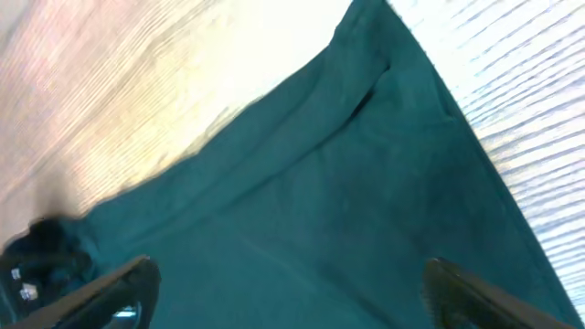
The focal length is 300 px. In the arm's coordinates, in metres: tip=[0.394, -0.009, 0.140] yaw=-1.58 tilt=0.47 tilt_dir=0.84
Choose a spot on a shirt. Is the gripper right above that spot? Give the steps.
Shirt: pixel (347, 183)
Going straight down, the gripper lands at: (357, 186)
Error right in the picture ≈ -0.008 m
Error up in the picture ≈ 0.002 m
Picture right, in the arm's axes = (cos(yaw), sin(yaw)) = (cos(-1.58), sin(-1.58)) = (-0.009, -1.000)
Picture up, in the arm's axes = (-sin(yaw), cos(yaw)) = (1.000, -0.009)
Move = error right · picture right + error up · picture up = -0.008 · (-0.009, -1.000) + 0.002 · (1.000, -0.009) = (0.002, 0.008) m
Target = tip + move = (0.394, -0.009) + (0.002, 0.008) = (0.396, -0.001) m
Distance to move = √(0.002² + 0.008²) = 0.008 m
Lined up (within 0.02 m)? 0.008 < 0.02, so yes
